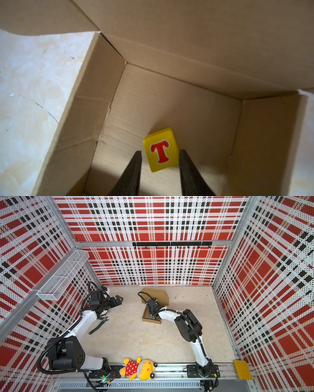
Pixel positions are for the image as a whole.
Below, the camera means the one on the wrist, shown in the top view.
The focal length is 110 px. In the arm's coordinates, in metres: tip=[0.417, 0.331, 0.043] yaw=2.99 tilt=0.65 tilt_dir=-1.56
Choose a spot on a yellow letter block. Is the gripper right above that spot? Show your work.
Yellow letter block: at (161, 149)
Where the gripper would land: (158, 155)
Offset right in the picture ≈ 0.003 m
Offset up in the picture ≈ 0.005 m
Picture right, in the arm's axes = (cos(yaw), sin(yaw)) = (cos(2.99), sin(2.99)) = (-0.989, 0.151)
Picture up, in the arm's axes = (-sin(yaw), cos(yaw)) = (-0.151, -0.989)
Move = offset right × picture right + offset up × picture up = 0.003 × (-0.989, 0.151) + 0.005 × (-0.151, -0.989) = (-0.004, -0.004) m
Goal = tip + move = (0.417, 0.331) + (-0.004, -0.004) = (0.413, 0.327) m
Length of the move = √((-0.004)² + (-0.004)²) = 0.006 m
Lined up (within 0.02 m)? 0.006 < 0.02, so yes
